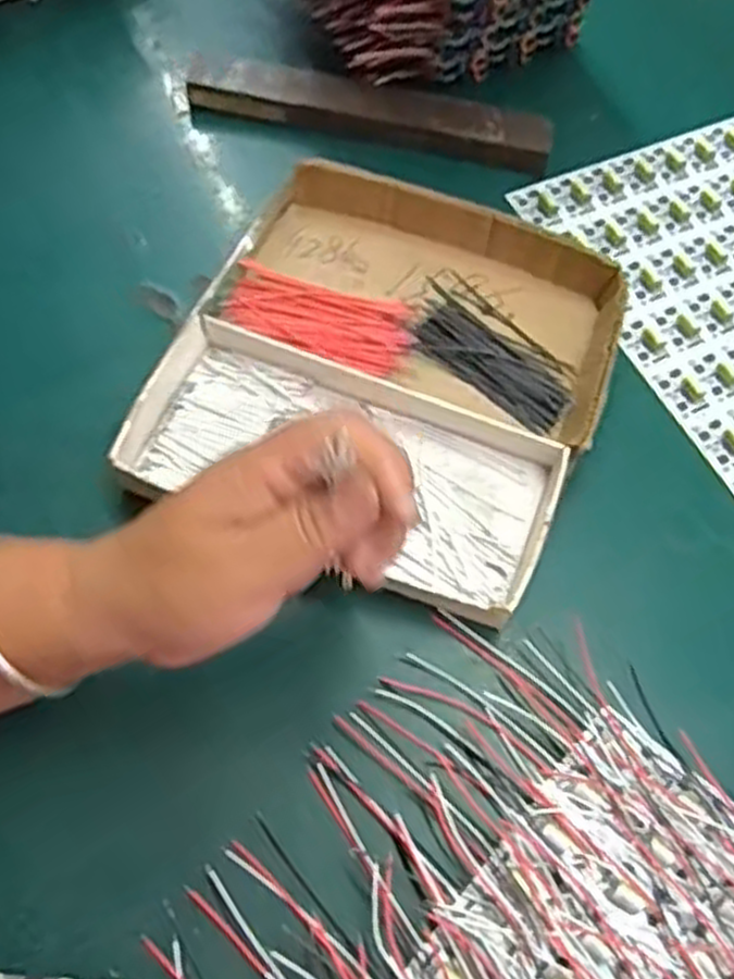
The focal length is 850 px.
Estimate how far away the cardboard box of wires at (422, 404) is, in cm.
41.3
